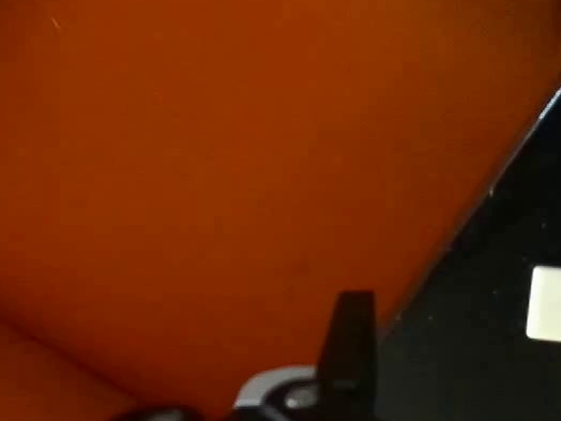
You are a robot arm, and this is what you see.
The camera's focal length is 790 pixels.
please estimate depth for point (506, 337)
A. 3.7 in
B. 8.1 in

B. 8.1 in

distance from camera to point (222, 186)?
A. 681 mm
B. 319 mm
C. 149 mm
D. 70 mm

A. 681 mm

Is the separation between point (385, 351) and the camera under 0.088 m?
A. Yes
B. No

B. No

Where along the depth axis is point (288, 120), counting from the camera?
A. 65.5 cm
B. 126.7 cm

A. 65.5 cm

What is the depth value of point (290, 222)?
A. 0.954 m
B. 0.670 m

B. 0.670 m

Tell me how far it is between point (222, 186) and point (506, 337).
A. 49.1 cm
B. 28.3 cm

A. 49.1 cm

